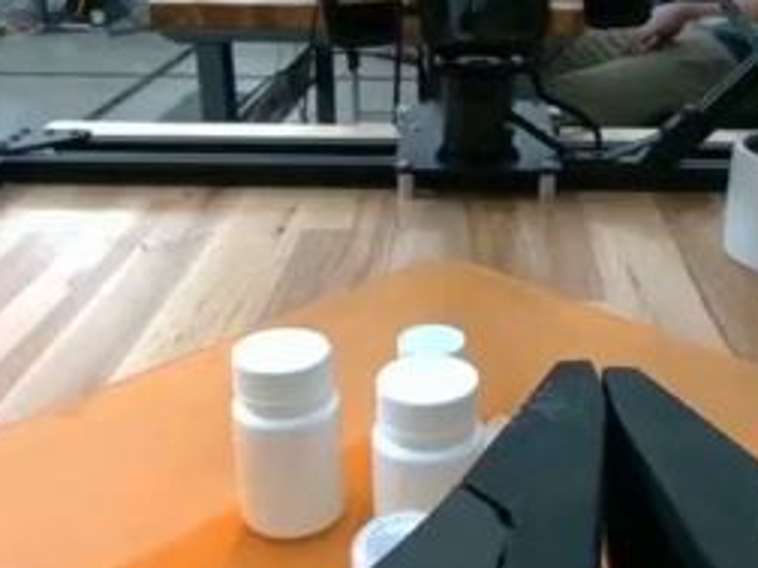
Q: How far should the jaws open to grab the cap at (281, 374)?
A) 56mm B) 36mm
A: B
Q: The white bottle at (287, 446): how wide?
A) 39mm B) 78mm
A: A
